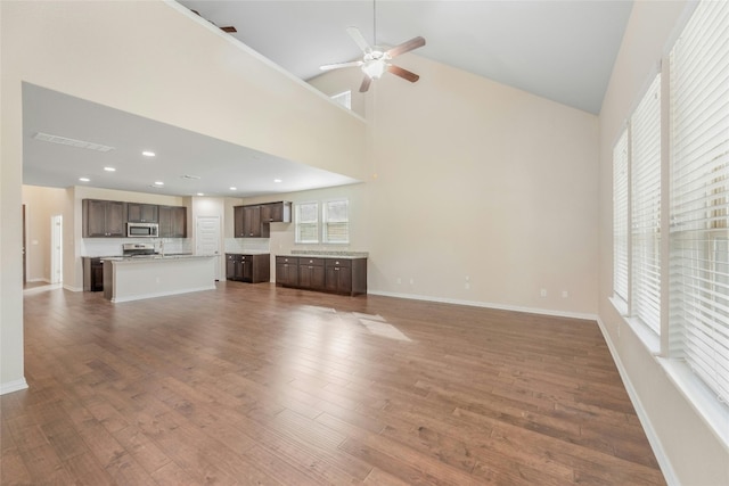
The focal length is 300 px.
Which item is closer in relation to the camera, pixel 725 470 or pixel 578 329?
pixel 725 470

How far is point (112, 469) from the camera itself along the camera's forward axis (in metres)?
1.68

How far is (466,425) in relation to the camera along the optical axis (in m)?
2.08

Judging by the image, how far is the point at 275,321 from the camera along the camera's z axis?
4699mm

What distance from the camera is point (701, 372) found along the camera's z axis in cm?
138

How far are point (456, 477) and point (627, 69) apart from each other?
3.49 m

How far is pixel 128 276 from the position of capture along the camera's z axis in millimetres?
6277

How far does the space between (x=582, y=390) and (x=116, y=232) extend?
32.6 feet

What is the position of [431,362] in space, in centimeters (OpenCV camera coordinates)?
(69, 123, 314)

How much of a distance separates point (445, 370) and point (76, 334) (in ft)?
15.6

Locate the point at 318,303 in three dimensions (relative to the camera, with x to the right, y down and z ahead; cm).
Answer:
(-92, 121, 609)

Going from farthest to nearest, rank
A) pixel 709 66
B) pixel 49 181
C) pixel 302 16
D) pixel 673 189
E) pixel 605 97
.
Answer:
pixel 49 181
pixel 302 16
pixel 605 97
pixel 673 189
pixel 709 66

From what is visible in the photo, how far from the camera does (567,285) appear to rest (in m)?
4.92

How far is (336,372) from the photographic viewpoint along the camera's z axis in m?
2.90

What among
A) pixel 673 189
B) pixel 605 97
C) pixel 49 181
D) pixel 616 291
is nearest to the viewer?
pixel 673 189

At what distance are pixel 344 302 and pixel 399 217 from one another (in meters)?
2.18

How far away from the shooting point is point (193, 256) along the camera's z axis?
736cm

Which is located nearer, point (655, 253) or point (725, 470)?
point (725, 470)

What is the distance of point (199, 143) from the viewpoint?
13.6 ft

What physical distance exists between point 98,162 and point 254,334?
403cm

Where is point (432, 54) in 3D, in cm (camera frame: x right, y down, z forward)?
(125, -349, 563)

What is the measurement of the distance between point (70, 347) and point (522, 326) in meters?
5.79

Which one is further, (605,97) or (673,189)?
(605,97)
